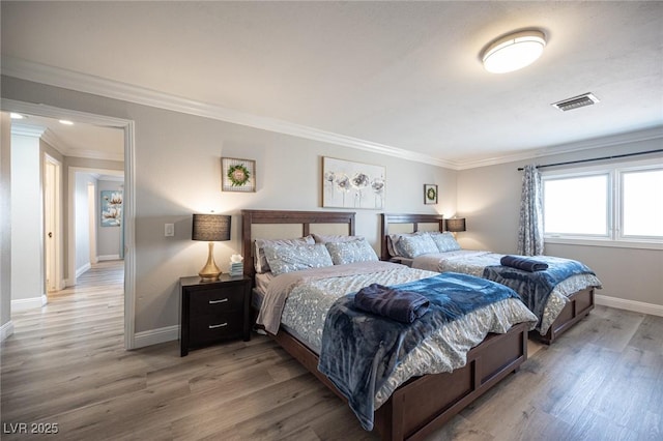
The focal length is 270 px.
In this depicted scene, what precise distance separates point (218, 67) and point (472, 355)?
285 cm

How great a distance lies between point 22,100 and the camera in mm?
2189

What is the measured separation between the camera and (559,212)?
4.51 metres

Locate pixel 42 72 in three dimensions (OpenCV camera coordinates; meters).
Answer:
(-2.39, -1.22, 2.22)

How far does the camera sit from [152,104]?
2664 mm

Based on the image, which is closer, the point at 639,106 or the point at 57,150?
the point at 639,106

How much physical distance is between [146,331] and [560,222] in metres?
6.07

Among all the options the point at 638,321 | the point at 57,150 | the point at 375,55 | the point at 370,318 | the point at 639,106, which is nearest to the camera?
the point at 370,318

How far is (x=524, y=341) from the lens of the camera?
227cm

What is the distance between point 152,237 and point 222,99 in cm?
157

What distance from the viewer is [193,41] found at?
6.09 ft

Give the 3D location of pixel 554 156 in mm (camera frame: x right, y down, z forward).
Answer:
(3672, -1048, 4418)

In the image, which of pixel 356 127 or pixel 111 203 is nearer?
pixel 356 127

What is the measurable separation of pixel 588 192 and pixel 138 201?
241 inches

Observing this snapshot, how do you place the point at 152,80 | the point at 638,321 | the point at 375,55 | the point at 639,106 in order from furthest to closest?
the point at 638,321 > the point at 639,106 > the point at 152,80 > the point at 375,55

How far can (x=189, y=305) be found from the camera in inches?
97.0

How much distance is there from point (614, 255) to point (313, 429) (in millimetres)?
4863

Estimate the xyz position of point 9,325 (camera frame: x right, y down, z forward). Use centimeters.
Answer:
(-337, 110, 281)

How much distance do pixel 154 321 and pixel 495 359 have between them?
3097mm

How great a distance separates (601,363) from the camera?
2.39 meters

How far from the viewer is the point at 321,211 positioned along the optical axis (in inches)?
149

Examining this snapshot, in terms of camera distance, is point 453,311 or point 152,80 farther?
point 152,80

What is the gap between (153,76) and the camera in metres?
2.32
